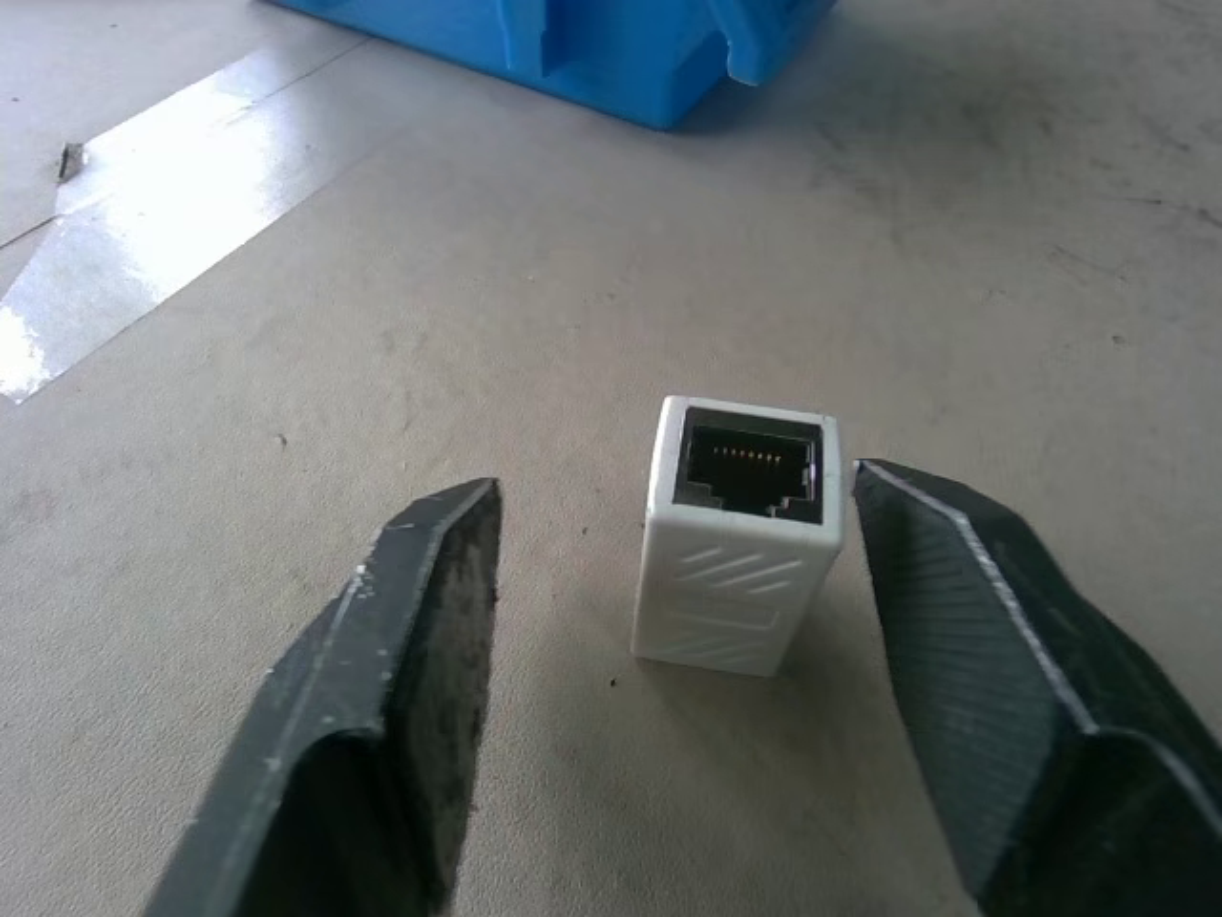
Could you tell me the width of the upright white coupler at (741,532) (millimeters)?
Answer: 21 millimeters
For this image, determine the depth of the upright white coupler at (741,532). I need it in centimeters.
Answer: 7.8 centimeters
